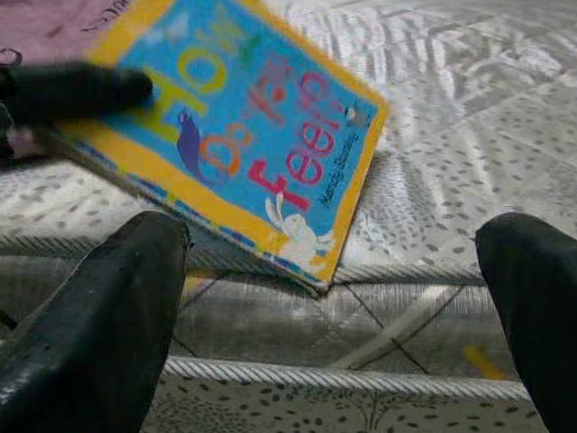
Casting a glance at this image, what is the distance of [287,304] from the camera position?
0.907 ft

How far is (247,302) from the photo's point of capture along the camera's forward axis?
27.8 centimetres

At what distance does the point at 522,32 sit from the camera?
0.648 m

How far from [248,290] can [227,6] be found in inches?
7.51

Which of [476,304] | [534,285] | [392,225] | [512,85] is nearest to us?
[534,285]

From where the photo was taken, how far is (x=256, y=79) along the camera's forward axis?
30.4cm

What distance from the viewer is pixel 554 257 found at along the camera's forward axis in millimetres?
74

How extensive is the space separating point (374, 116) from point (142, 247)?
302 millimetres

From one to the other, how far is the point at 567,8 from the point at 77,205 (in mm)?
860

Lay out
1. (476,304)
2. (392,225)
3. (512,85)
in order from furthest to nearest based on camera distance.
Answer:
(512,85) → (392,225) → (476,304)

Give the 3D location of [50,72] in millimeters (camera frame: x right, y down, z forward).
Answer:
(-118, -72, 225)

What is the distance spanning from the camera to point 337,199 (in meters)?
0.309

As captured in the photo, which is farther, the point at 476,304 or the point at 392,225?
the point at 392,225

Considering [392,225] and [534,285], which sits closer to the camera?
[534,285]

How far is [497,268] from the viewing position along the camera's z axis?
0.308 ft

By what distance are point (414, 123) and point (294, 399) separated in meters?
0.268

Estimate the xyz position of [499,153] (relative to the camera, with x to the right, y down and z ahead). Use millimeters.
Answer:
(182, -54, 382)

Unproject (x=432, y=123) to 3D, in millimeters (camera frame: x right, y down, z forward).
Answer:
(137, -88, 423)

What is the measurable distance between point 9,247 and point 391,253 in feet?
0.789

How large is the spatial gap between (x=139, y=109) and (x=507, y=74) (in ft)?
1.460

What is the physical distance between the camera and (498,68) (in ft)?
1.756

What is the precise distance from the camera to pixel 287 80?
318 mm

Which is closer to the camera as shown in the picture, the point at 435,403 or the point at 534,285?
the point at 534,285
